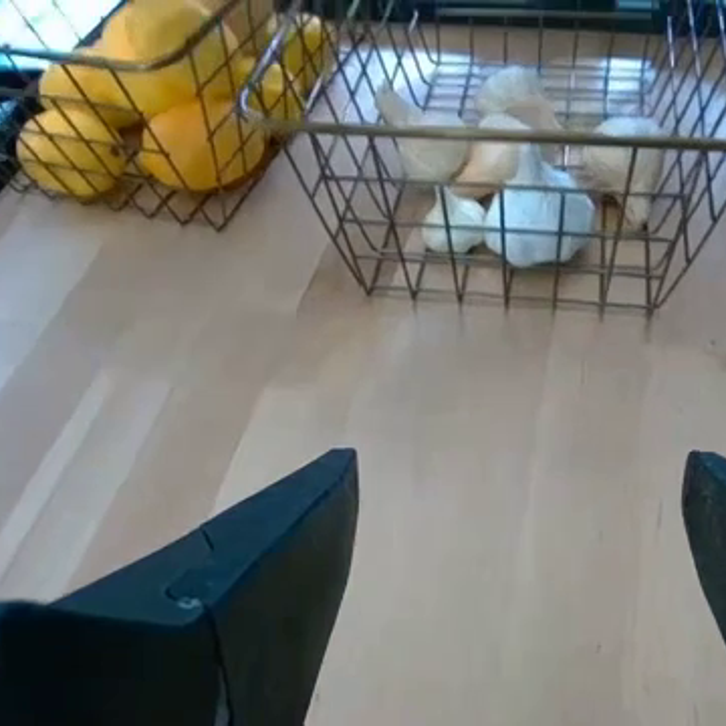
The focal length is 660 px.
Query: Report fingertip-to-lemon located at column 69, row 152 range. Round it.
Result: 41 centimetres.
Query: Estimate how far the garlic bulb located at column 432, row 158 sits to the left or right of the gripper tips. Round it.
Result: Left by 3 centimetres.
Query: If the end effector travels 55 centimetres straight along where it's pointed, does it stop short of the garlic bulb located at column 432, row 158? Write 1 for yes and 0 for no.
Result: 0
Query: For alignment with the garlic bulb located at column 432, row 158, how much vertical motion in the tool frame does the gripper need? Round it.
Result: Up by 4 centimetres.
